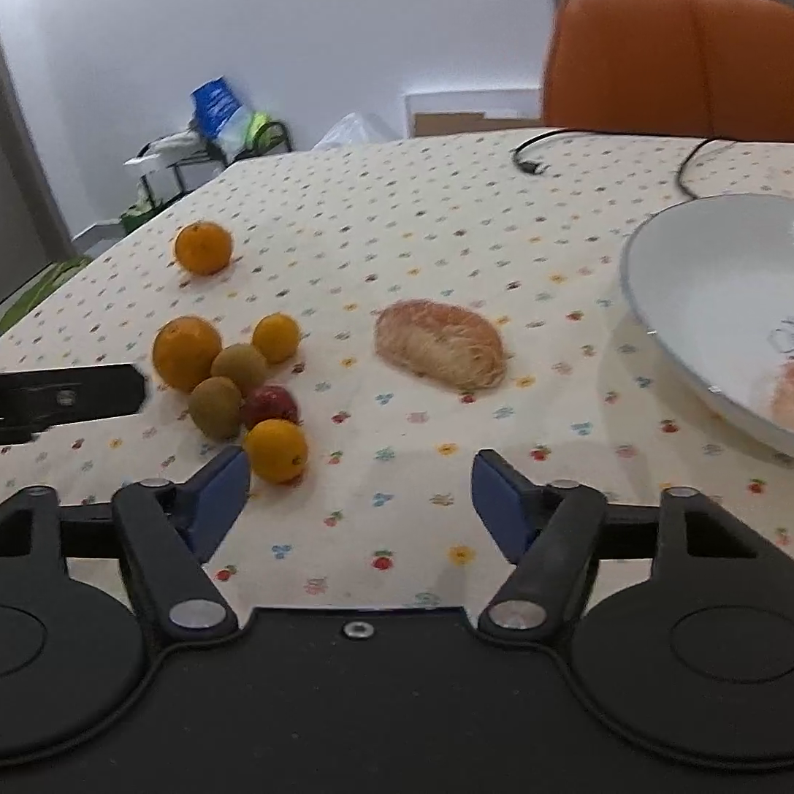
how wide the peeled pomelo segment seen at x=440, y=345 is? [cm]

Probably around 3.7 cm.

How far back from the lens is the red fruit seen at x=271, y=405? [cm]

Somewhere near 22.3 cm.

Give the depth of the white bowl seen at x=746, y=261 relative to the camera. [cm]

Roughly 24.5 cm from the viewpoint.

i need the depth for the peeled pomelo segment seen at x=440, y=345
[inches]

Somewhere near 9.6 in.

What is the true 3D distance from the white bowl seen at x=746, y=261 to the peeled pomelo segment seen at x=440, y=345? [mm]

Somewhere around 183 mm.

